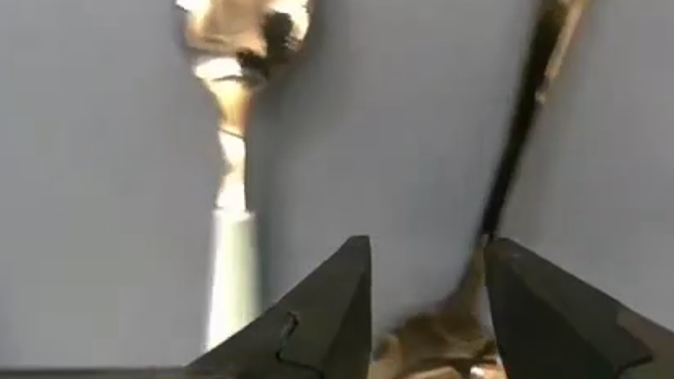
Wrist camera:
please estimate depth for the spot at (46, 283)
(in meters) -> 0.153
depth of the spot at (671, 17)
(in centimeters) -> 9.3
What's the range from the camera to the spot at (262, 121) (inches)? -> 4.8
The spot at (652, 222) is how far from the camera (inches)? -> 4.2
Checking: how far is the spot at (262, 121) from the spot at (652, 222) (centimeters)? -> 8.7
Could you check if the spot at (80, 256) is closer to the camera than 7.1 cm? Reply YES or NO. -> NO
